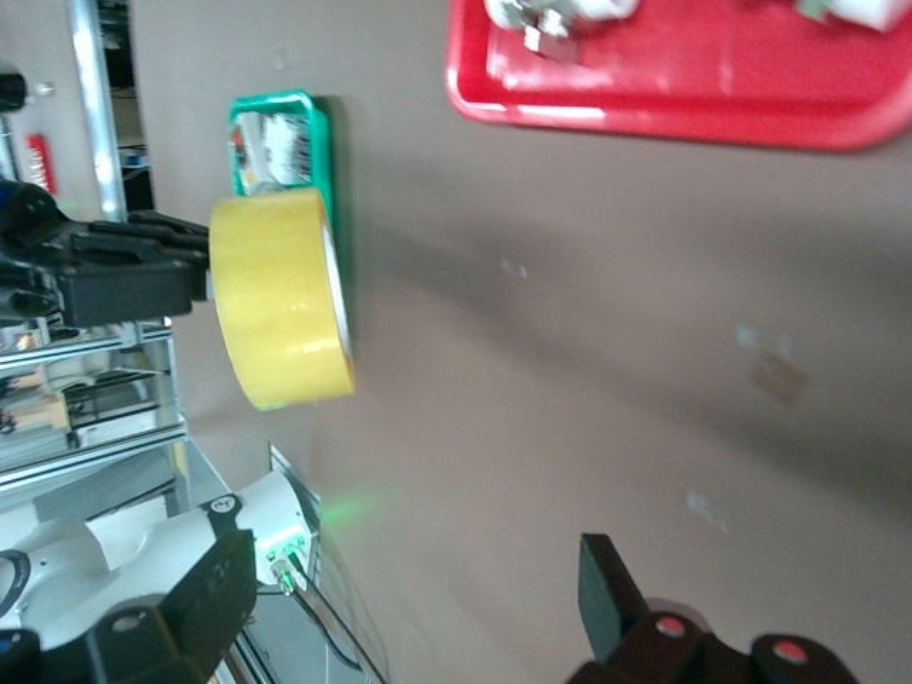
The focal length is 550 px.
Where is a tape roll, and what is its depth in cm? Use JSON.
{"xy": [277, 285], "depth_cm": 24.8}
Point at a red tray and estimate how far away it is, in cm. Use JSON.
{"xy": [748, 71], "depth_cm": 31.4}
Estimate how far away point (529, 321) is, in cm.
48.3
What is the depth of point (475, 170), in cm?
49.8
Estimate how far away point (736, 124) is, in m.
0.30
